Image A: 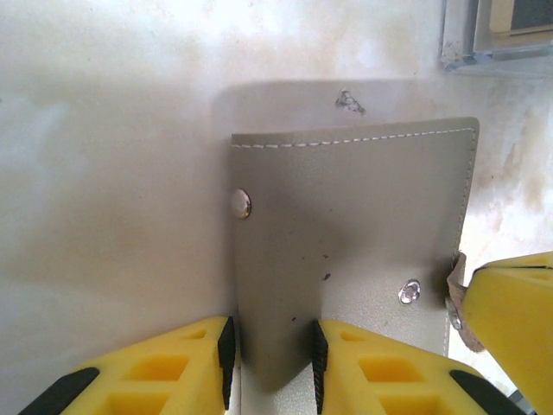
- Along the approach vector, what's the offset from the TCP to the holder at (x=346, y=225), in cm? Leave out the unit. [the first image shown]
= 0.6
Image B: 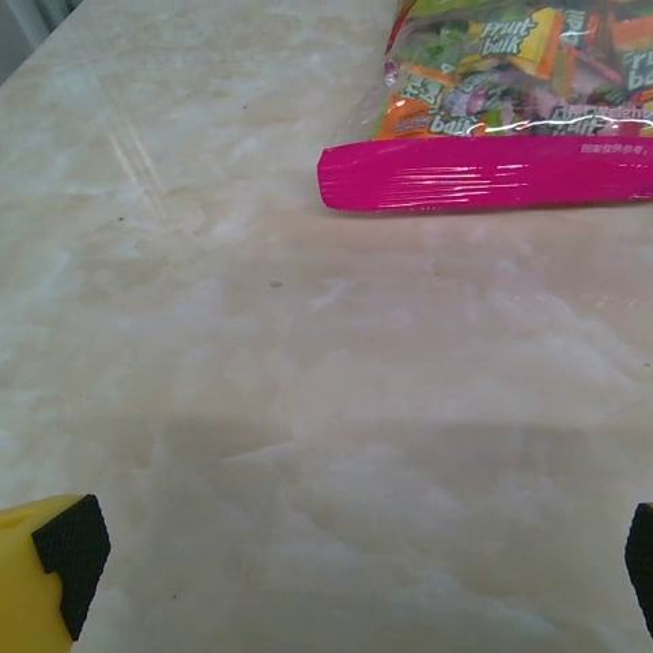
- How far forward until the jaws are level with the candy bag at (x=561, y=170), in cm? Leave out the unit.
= 11.8
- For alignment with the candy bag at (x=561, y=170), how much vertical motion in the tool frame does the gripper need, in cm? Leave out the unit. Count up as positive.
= +4.1
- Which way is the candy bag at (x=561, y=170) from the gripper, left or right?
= right
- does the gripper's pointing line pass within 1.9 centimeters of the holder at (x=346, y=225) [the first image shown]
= No
